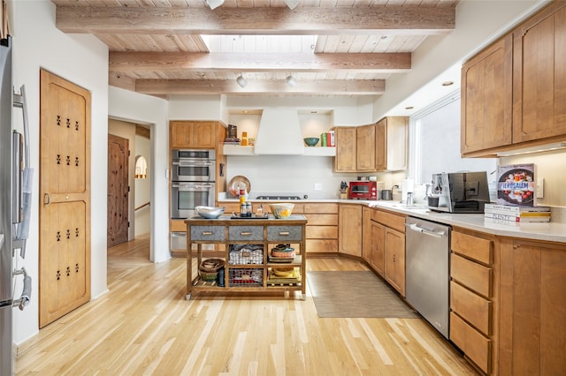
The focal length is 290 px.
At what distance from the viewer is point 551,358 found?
1436 millimetres

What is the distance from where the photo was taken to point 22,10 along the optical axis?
2.10 metres

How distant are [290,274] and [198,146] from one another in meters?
2.62

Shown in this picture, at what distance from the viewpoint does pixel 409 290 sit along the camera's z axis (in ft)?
8.80

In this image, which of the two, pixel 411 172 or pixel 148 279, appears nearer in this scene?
pixel 148 279

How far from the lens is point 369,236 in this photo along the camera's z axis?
13.3 ft

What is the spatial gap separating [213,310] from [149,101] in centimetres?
317

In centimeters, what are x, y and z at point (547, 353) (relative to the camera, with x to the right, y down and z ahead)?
(132, 82, 145)

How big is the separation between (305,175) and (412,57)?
102 inches

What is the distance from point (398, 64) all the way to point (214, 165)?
290 centimetres

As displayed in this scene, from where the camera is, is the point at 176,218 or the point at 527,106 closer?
the point at 527,106

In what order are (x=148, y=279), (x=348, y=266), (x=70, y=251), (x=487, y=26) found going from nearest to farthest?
(x=487, y=26) → (x=70, y=251) → (x=148, y=279) → (x=348, y=266)

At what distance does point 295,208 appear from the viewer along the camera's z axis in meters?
4.62

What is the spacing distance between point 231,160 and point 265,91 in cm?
155

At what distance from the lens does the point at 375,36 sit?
115 inches

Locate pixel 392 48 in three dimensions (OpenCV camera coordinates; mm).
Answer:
(1193, -1531, 3178)

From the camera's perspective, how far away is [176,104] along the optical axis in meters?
4.54

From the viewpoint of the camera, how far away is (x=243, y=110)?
16.7 ft

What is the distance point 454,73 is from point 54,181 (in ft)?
11.8

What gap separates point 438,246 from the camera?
2.19m

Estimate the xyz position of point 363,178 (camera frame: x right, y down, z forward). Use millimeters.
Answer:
(1403, -163, 5102)

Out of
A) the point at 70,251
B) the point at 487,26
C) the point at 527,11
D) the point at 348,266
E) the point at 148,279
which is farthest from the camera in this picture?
the point at 348,266
